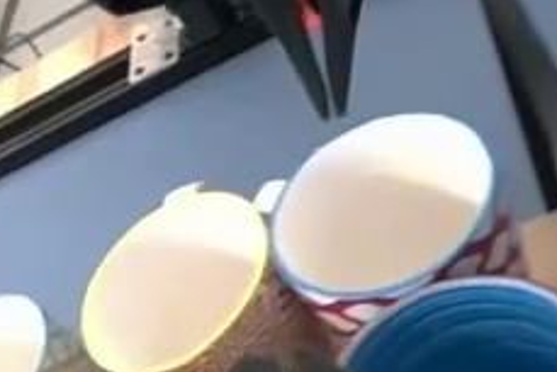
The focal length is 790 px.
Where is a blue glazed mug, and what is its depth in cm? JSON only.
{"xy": [487, 358], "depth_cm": 25.7}
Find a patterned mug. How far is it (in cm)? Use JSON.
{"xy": [390, 217], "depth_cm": 27.5}
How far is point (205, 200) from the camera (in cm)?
33.1
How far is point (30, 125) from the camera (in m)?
0.774
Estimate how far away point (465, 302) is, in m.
0.248
